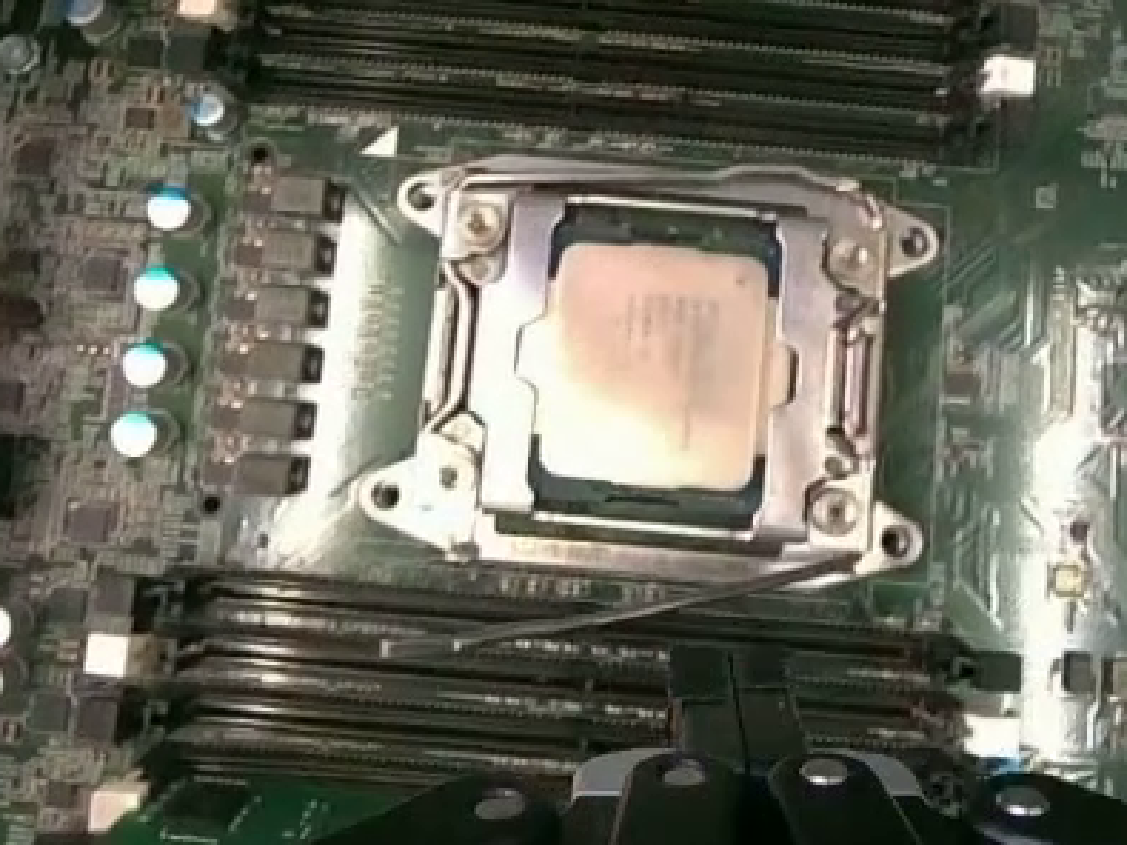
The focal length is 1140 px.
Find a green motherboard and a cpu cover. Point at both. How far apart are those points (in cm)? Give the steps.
Green motherboard: at (1119, 426), depth ~ 21.2 cm
Cpu cover: at (814, 346), depth ~ 20.6 cm
Gap in the image plane ~ 6.1 cm
Depth gap = 21.2 - 20.6 = 0.6 cm
Total distance = sqrt(gap in the image plane**2 + depth gap**2) = sqrt(6.1**2 + 0.6**2) = 6.1 cm
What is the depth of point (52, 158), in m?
0.216
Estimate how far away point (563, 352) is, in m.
0.205
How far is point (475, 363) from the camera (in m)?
0.206
